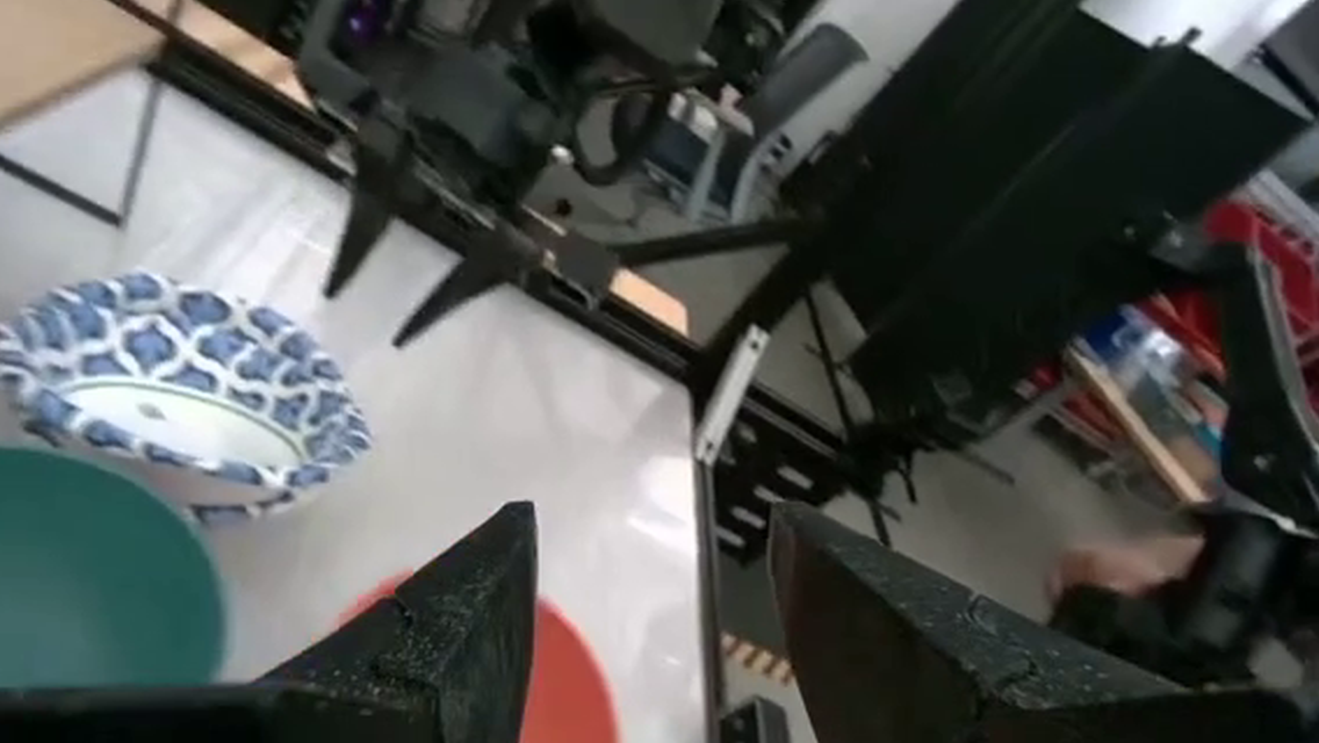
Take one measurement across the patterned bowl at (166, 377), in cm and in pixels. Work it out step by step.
Physical size ~ 17.3 cm
Edge pixels: (29, 307), (335, 468)
Apparent size = sqrt((335 - 29)**2 + (468 - 307)**2) = 346 px
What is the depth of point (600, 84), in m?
0.359
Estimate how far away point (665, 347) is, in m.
0.839
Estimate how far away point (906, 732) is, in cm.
7.0
